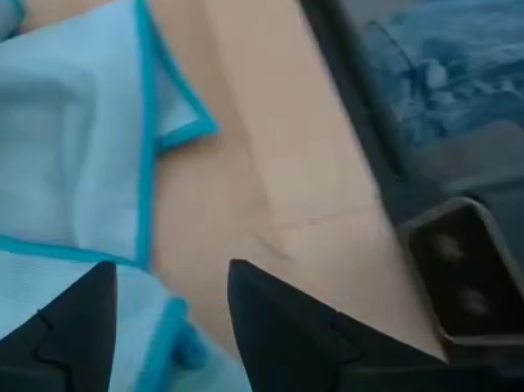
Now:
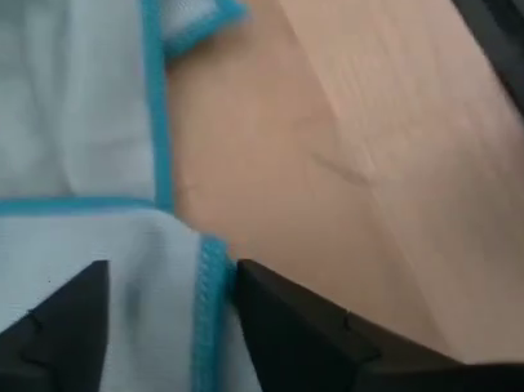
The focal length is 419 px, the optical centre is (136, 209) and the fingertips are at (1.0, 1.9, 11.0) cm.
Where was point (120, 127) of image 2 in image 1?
[117, 196]
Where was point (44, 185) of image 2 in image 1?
[58, 235]
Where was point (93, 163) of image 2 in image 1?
[94, 220]
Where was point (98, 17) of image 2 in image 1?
[114, 121]
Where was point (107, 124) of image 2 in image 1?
[109, 192]
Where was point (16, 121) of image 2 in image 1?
[42, 180]
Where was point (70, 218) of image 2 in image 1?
[71, 262]
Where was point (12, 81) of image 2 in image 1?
[44, 151]
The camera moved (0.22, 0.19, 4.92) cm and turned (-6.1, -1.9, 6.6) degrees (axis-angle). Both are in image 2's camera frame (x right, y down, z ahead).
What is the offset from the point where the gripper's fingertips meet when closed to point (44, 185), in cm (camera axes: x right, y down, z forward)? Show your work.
In image 1: (58, 235)
Lens distortion: small
With the camera's turn undone = (58, 235) rotated by (6.1, 1.9, -6.6) degrees = (73, 198)
Parallax in x = 73 − 44 = 29 px
Pixels from centre = 73 − 136 = -63 px
Depth = (focal length × move right − pixels from centre × move ahead) ÷ parallax = (419 × 0.22 − (-63) × 4.92) ÷ 29 = (92.18 − (-309.96)) ÷ 29 = 402.14 ÷ 29 = 13.9 cm
Right of the camera = (x − centre x) × depth ÷ focal length = (44 − 136) × 13.9 ÷ 419 = -3.1 cm
Down from the camera = (y − centre y) × depth ÷ focal length = (185 − 209) × 13.9 ÷ 419 = -0.8 cm
From the fingertips = (right, down, depth) − fingertips = (-3.1, -0.8, 13.9) − (1.0, 1.9, 11.0) = (-4.1, -2.7, 2.9) cm
Would closing now pinch that exact spot? no
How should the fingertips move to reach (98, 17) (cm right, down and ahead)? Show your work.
In image 1: (114, 121)
Lens distortion: small
With the camera's turn undone = (114, 121) rotated by (6.1, 1.9, -6.6) degrees = (115, 76)
Parallax in y = 76 − 17 = 59 px
Pixels from centre = 76 − 209 = -133 px
Depth = (focal length × move down − pixels from centre × move ahead) ÷ parallax = (419 × 0.19 − (-133) × 4.92) ÷ 59 = (79.61 − (-654.36)) ÷ 59 = 733.97 ÷ 59 = 12.4 cm
Right of the camera = (x − centre x) × depth ÷ focal length = (98 − 136) × 12.4 ÷ 419 = -1.1 cm
Down from the camera = (y − centre y) × depth ÷ focal length = (17 − 209) × 12.4 ÷ 419 = -5.7 cm
From the fingertips = (right, down, depth) − fingertips = (-1.1, -5.7, 12.4) − (1.0, 1.9, 11.0) = (-2.1, -7.6, 1.4) cm
Would closing now pinch that exact spot? no
